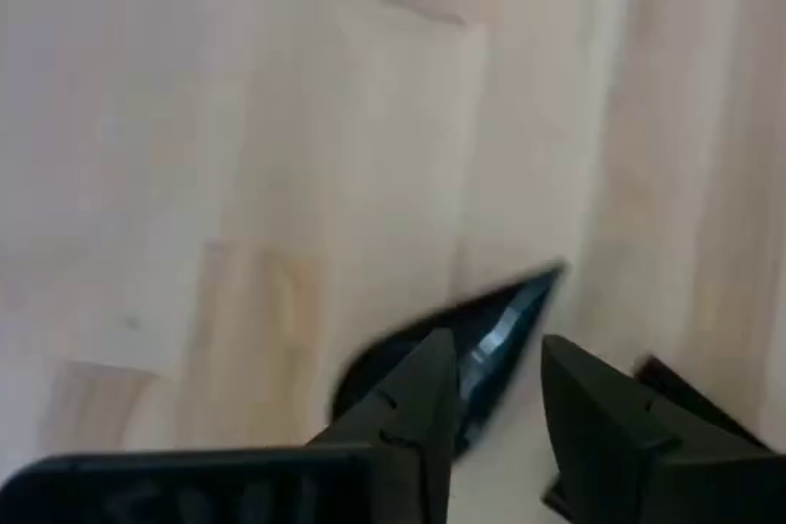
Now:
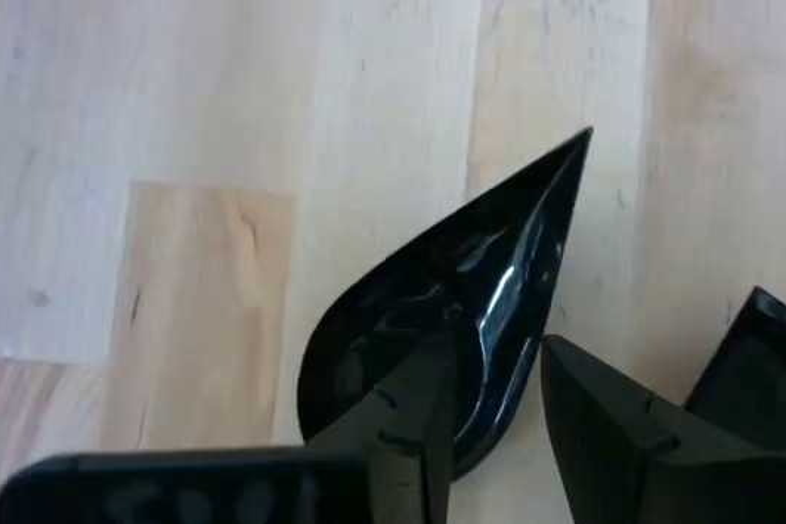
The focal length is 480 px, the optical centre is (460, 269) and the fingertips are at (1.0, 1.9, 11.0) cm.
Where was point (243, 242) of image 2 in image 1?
[286, 295]
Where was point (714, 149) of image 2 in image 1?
[637, 246]
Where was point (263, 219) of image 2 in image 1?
[303, 280]
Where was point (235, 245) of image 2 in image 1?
[281, 297]
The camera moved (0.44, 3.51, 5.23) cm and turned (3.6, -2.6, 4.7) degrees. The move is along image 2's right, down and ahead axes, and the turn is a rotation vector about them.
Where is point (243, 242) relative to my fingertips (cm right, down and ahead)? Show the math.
In image 1: (286, 295)
Lens distortion: small
Without the rotation = (286, 295) rotated by (-3.6, 2.6, -4.7) degrees = (313, 338)
Parallax in y = 338 - 242 = 96 px
Pixels from centre = 338 - 269 = 69 px
Depth = (focal length * move down - pixels from centre * move ahead) / parallax = (480 * 3.51 - 69 * 5.23) / 96 = (1684.8 - 360.87) / 96 = 1323.93 / 96 = 13.8 cm
Right of the camera = (x - centre x) * depth / focal length = (243 - 460) * 13.8 / 480 = -6.2 cm
Down from the camera = (y - centre y) * depth / focal length = (242 - 269) * 13.8 / 480 = -0.8 cm
Offset = (right, down, depth) - fingertips = (-6.2, -0.8, 13.8) - (1.0, 1.9, 11.0) = (-7.2, -2.7, 2.8) cm
Between the fingers? no
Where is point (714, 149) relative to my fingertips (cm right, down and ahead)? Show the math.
In image 1: (637, 246)
Lens distortion: small
Without the rotation = (637, 246) rotated by (-3.6, 2.6, -4.7) degrees = (660, 260)
Parallax in y = 260 - 149 = 111 px
Pixels from centre = 260 - 269 = -9 px
Depth = (focal length * move down - pixels from centre * move ahead) / parallax = (480 * 3.51 - (-9) * 5.23) / 111 = (1684.8 - (-47.07)) / 111 = 1731.87 / 111 = 15.6 cm
Right of the camera = (x - centre x) * depth / focal length = (714 - 460) * 15.6 / 480 = 8.3 cm
Down from the camera = (y - centre y) * depth / focal length = (149 - 269) * 15.6 / 480 = -3.9 cm
Offset = (right, down, depth) - fingertips = (8.3, -3.9, 15.6) - (1.0, 1.9, 11.0) = (7.3, -5.8, 4.6) cm
Between the fingers? no
